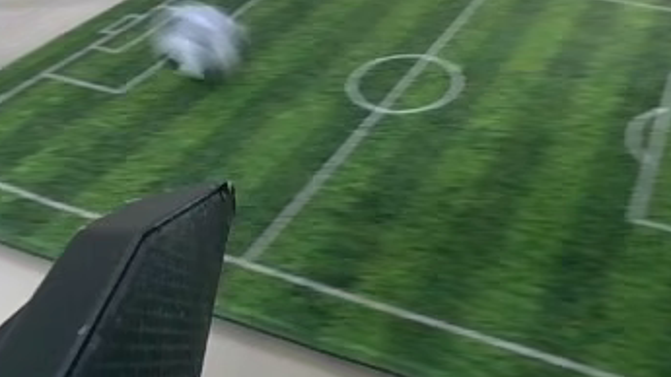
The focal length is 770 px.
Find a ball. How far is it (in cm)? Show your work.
Position in the image: (197, 37)
Edge pixels: (163, 25), (240, 58)
Apparent size = √((240 - 163)² + (58 - 25)²) = 84 px
Actual size ≈ 2.5 cm
Distance from the camera = focal length × actual size / apparent size = 770 × 2.5 / 84 = 22.9 cm
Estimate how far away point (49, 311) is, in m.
0.066
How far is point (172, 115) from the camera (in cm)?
22.1
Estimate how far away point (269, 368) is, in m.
0.150
